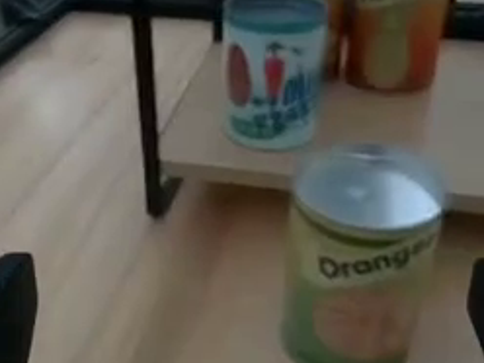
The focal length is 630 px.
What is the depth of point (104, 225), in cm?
41.6
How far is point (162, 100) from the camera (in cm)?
56.1
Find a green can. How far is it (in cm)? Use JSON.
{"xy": [365, 264], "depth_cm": 26.3}
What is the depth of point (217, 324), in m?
0.342
